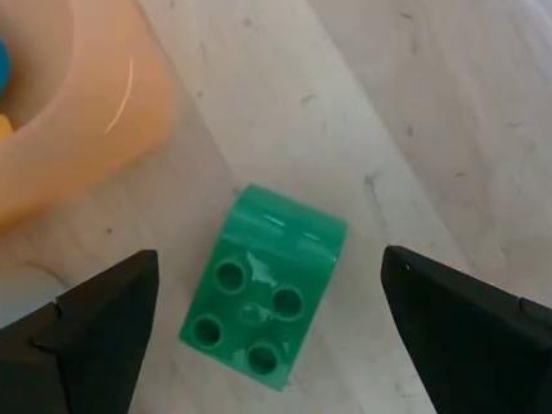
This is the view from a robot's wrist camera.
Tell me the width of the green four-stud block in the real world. 0.029 metres wide.
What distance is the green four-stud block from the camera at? Approximately 0.102 metres.
